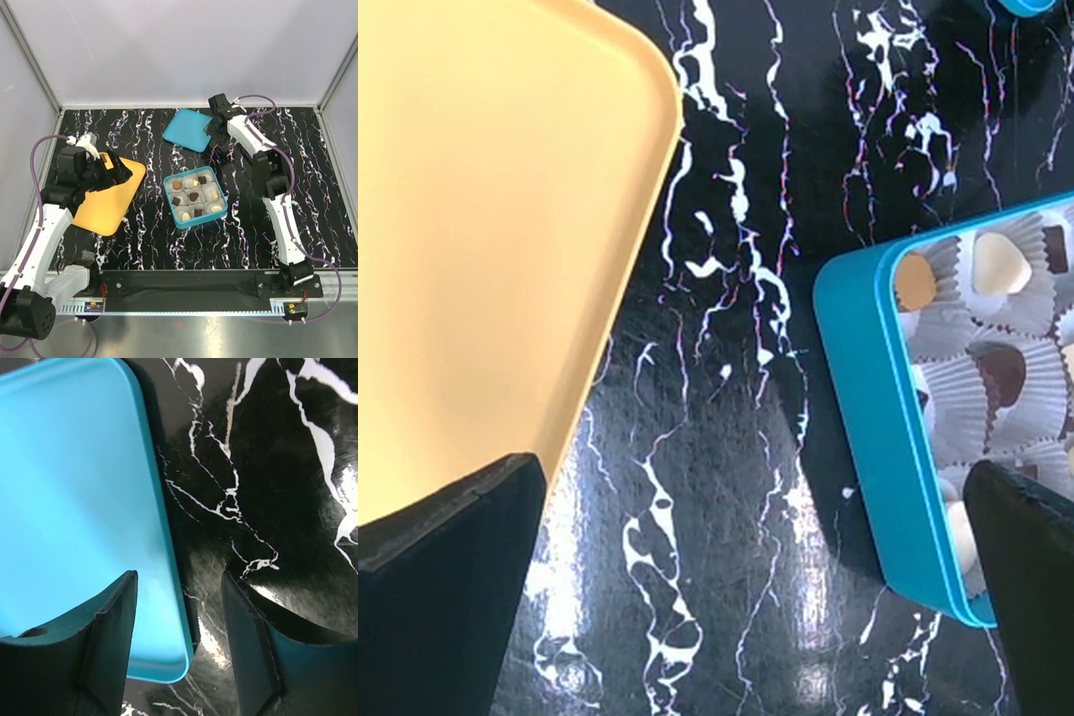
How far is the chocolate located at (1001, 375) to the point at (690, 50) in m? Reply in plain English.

That's roughly 0.219 meters.

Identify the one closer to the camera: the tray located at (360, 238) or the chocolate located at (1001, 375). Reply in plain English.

I'd say the tray.

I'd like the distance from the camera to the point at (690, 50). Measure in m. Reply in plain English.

About 0.338 meters from the camera.

